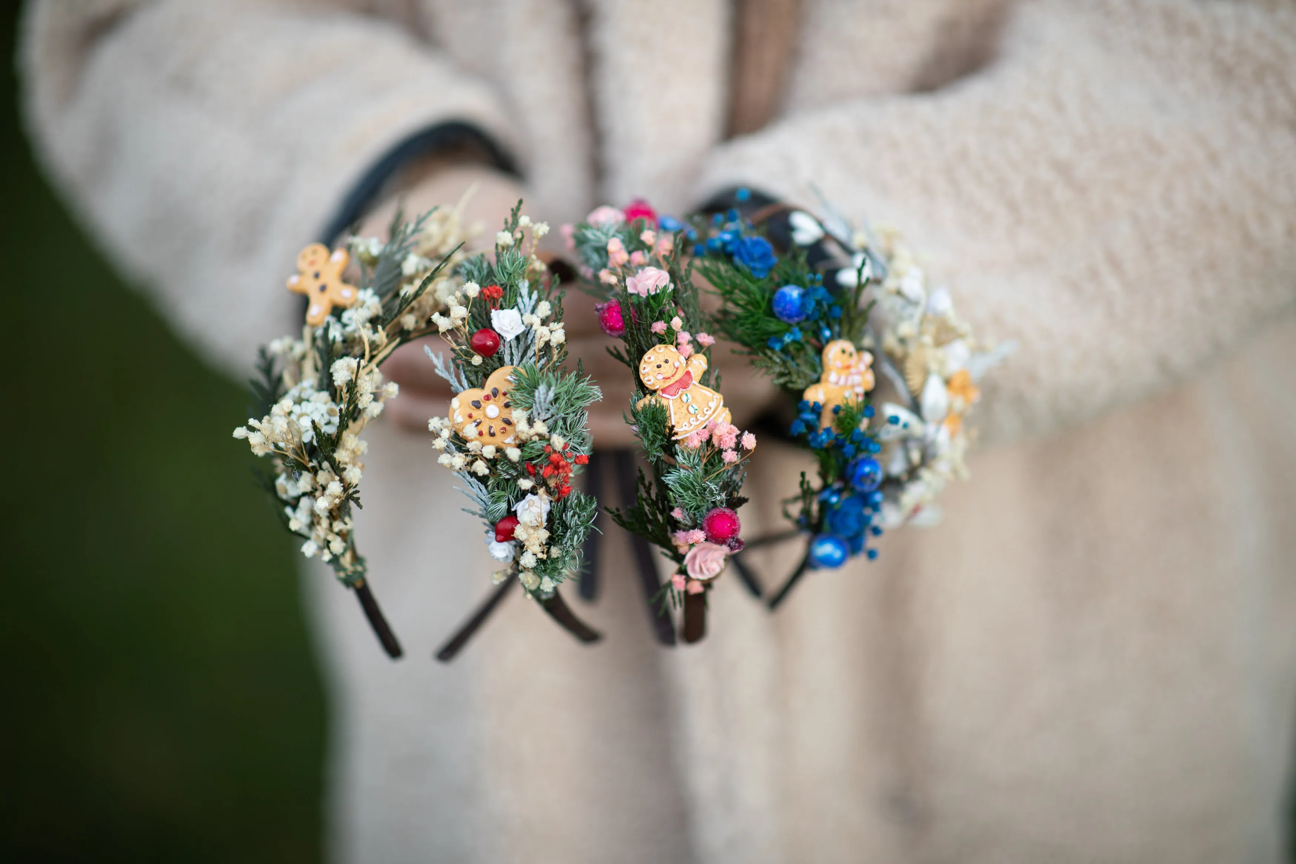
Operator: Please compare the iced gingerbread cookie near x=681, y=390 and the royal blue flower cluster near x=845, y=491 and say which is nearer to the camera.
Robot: The iced gingerbread cookie
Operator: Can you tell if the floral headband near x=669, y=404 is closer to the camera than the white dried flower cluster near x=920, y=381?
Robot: Yes
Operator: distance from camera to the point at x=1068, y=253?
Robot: 40.2 cm
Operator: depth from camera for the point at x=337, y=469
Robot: 27.5 cm
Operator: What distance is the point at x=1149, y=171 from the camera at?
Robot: 39.2 cm
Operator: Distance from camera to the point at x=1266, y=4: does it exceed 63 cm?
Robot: No
